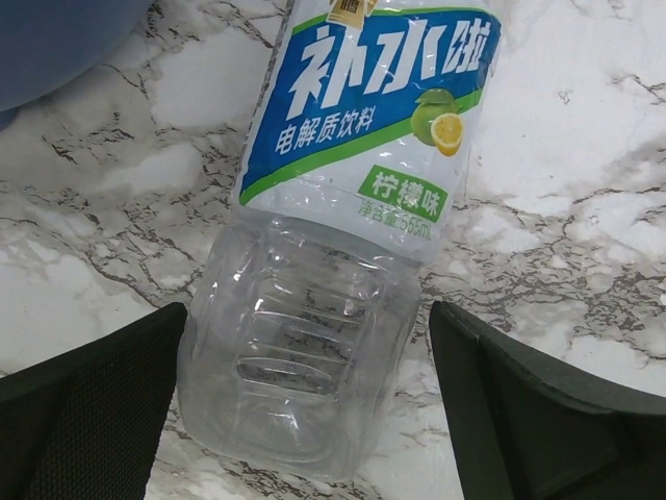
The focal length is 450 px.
is the camera less than 0.3 metres away from the surface at (349,324)
=> yes
What's nearer the camera in this picture, the surface at (136,193) or the surface at (311,427)?
=> surface at (311,427)
How far do you reckon the surface at (136,193) is from the surface at (236,351)? Use meters. Leave out the unit.
=> 0.093
The surface at (350,361) is how far from the camera? Use meters. Leave out the unit.
=> 0.124
At what distance from the camera does the surface at (608,130) appear? Use meters. Leave out the unit.
=> 0.184
Any idea how far the surface at (349,324) is from the surface at (311,427)? Use meters. Leave out the unit.
=> 0.031
depth of the surface at (522,289)
Use meters. Leave out the unit.
=> 0.184
